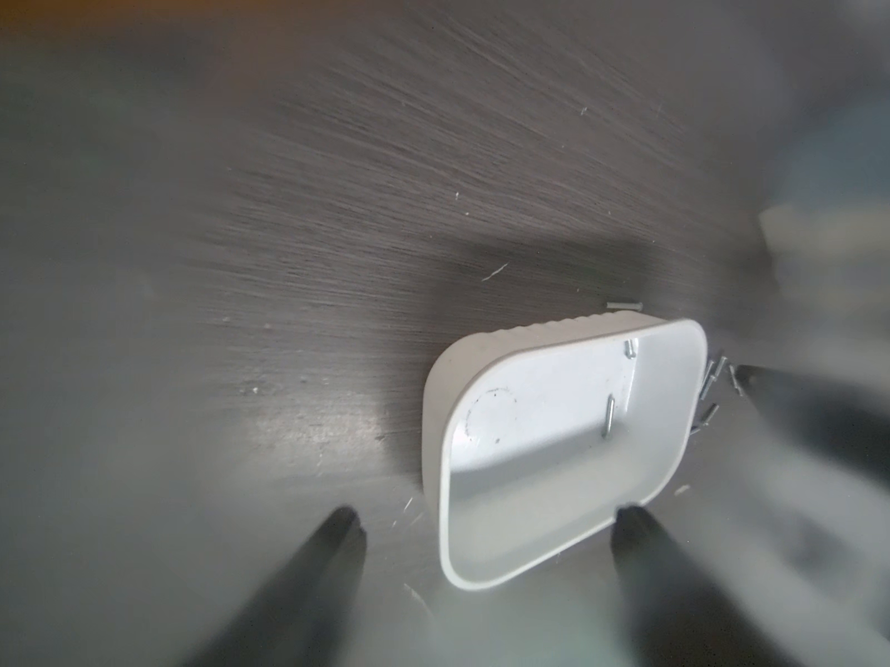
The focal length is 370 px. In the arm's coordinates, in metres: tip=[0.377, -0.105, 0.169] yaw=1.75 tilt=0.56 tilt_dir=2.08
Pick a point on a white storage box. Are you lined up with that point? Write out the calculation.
White storage box: at (529, 480)
Going straight down, the gripper lands at: (343, 348)
Gap right in the image ≈ 0.138 m
Gap up in the image ≈ -0.136 m
Image right, in the arm's axes = (cos(yaw), sin(yaw)) = (cos(1.75), sin(1.75)) = (-0.178, 0.984)
Image up, in the arm's axes = (-sin(yaw), cos(yaw)) = (-0.984, -0.178)
Move = gap right * image right + gap up * image up = 0.138 * (-0.178, 0.984) + (-0.136) * (-0.984, -0.178) = (0.109, 0.160) m
Goal = tip + move = (0.377, -0.105) + (0.109, 0.160) = (0.486, 0.055) m
Length of the move = sqrt(0.109^2 + 0.160^2) = 0.194 m
Lined up (within 0.02 m)? 0.194 >= 0.02, so no
